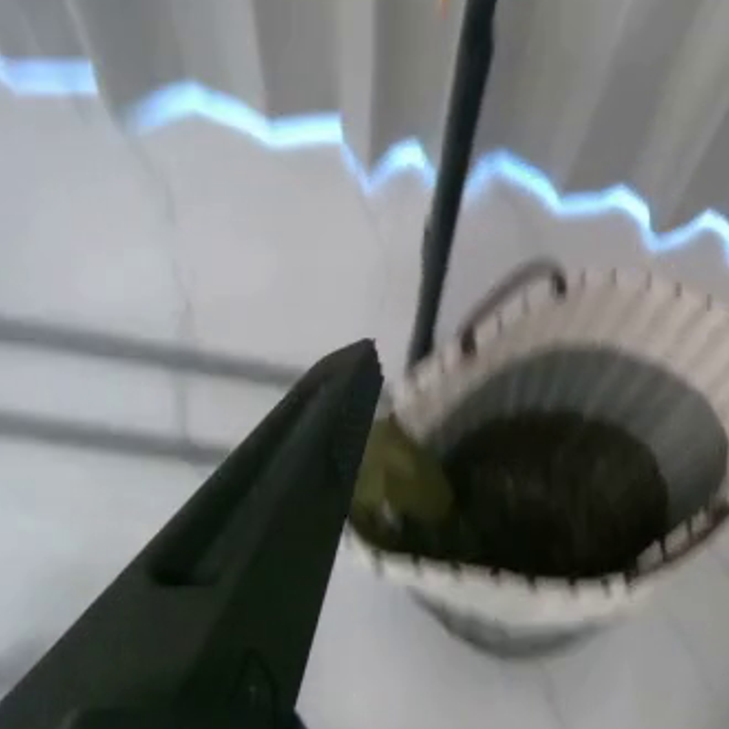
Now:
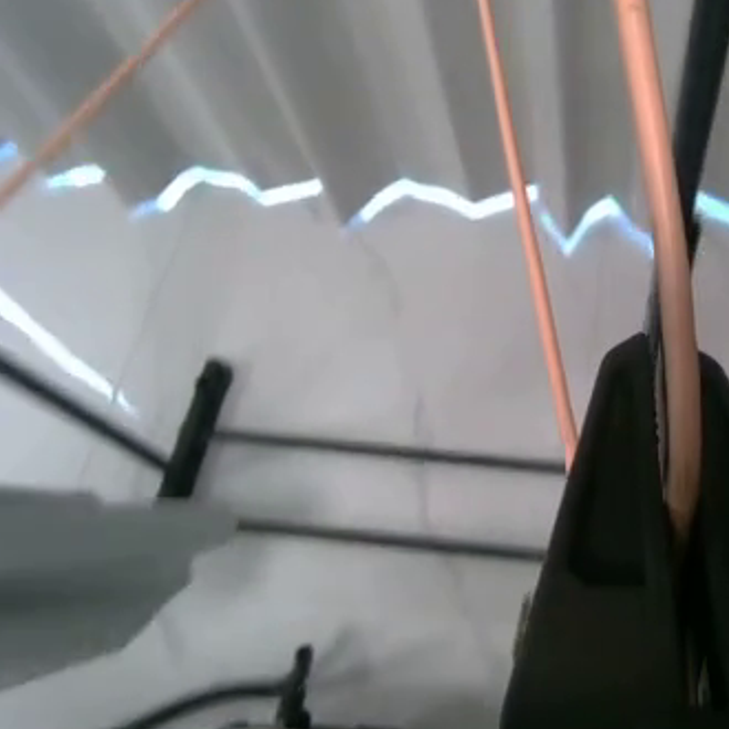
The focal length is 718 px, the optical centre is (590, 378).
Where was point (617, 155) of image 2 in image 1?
[428, 102]
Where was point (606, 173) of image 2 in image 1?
[415, 117]
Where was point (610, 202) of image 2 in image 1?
[414, 142]
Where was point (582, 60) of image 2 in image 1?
out of view
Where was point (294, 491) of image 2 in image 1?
[16, 387]
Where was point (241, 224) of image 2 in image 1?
out of view
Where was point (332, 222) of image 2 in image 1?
[99, 116]
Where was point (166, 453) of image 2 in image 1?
out of view
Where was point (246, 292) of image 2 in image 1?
out of view
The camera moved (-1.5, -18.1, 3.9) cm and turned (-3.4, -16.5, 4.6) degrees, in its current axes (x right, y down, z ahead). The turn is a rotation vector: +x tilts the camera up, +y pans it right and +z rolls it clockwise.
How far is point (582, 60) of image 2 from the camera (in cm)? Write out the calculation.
Same point in image 1: out of view, so can't triangulate
Depth by eye ≈ 103.3 cm
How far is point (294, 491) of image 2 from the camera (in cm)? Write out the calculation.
Same point in image 1: (16, 387)
Lens distortion: too large to triangulate
Depth by eye ≈ 114.5 cm
